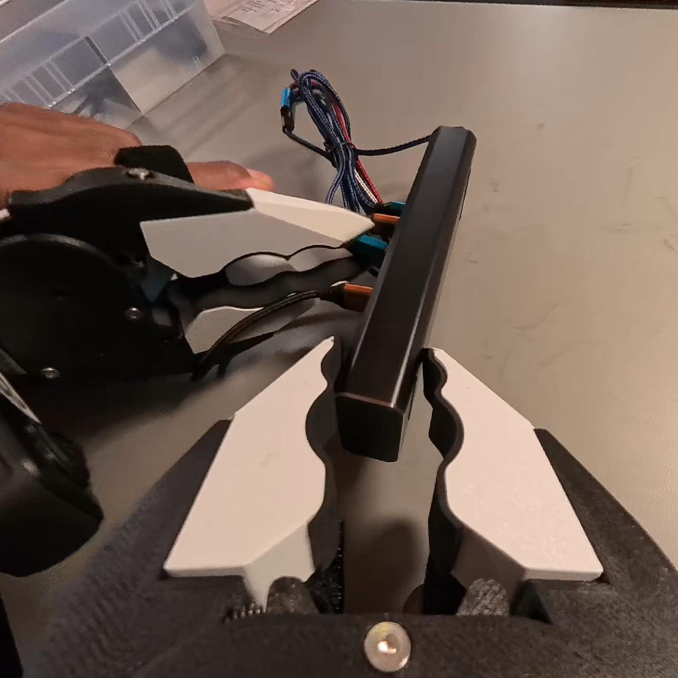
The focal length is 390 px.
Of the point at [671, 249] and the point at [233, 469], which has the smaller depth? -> the point at [233, 469]
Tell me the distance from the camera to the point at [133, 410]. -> 0.249m
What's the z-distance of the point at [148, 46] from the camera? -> 0.494m
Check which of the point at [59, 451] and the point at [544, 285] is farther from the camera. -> the point at [544, 285]
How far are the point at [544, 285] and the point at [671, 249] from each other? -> 0.063m
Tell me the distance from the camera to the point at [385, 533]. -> 0.153m
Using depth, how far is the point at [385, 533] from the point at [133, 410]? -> 0.174m
